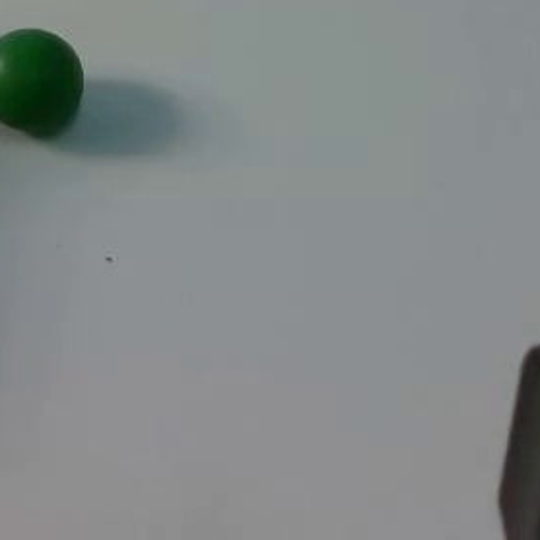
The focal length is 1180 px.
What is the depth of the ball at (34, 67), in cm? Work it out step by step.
True size: about 4.1 cm
Edges: (15, 126), (47, 32)
Size in the image = sqrt((47 - 15)^2 + (126 - 32)^2) = 99 px
Distance from the camera = focal length * true size / size in the image = 1180 * 4.1 / 99 = 48.9 cm
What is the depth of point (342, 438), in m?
0.403
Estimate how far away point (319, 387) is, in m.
0.416
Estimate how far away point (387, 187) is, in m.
0.472
